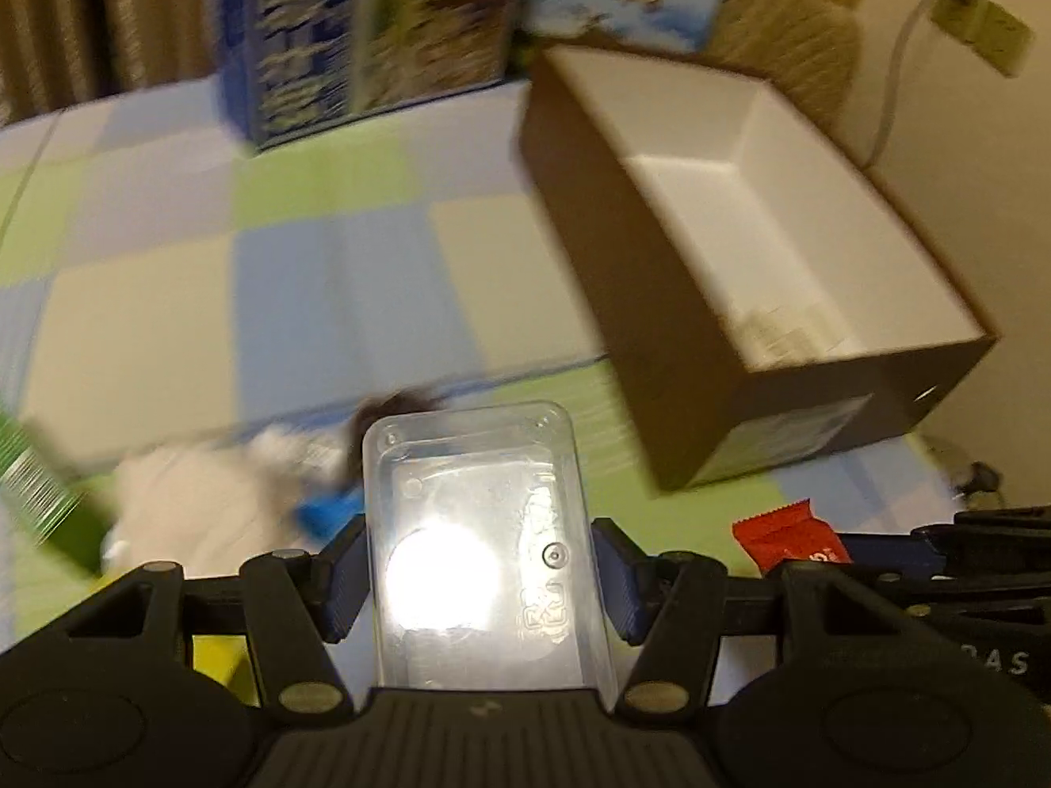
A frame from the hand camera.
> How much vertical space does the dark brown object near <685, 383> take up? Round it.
roughly 11 centimeters
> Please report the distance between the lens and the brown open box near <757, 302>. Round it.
roughly 44 centimeters
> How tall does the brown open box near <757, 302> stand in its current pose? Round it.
roughly 12 centimeters
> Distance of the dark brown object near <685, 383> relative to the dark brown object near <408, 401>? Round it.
roughly 14 centimeters
